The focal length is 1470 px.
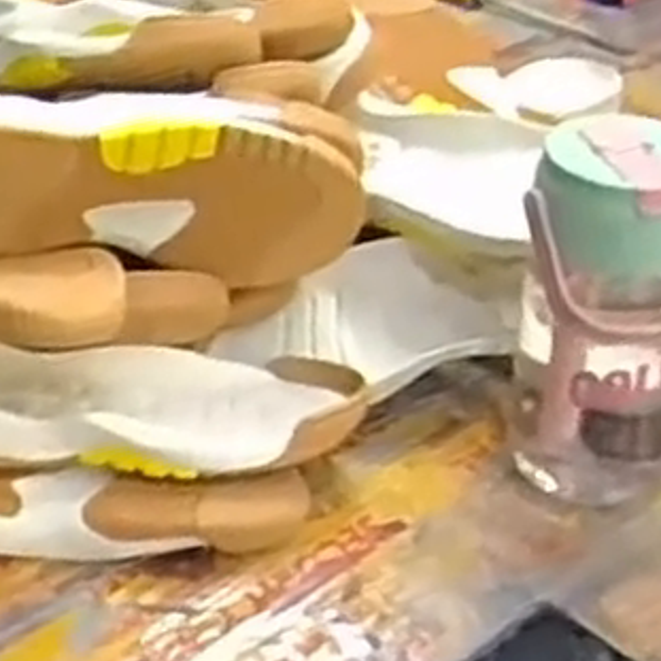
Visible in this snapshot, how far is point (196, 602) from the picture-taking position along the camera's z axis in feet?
2.278

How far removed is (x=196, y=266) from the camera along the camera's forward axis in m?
0.746

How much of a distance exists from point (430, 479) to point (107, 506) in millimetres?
173

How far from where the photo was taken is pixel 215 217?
73.2cm

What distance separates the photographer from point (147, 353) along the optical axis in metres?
0.764

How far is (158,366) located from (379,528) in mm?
138

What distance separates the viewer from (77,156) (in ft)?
2.247

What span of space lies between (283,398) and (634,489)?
0.625 feet

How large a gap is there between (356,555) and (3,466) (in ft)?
0.579

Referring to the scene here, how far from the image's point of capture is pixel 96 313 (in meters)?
0.659

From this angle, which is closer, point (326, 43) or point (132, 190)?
point (132, 190)

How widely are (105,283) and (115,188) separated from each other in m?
0.057

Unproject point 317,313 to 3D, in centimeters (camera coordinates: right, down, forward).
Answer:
(-0.7, -1.0, 82.6)

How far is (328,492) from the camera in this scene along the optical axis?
0.770m

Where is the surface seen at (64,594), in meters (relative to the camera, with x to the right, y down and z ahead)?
(-0.125, 0.123, 0.696)

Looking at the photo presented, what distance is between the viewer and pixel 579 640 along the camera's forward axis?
651mm

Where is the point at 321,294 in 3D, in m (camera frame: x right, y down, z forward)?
(-0.005, -0.020, 0.829)

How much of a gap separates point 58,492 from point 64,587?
45 millimetres

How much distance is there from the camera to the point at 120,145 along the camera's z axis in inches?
27.56
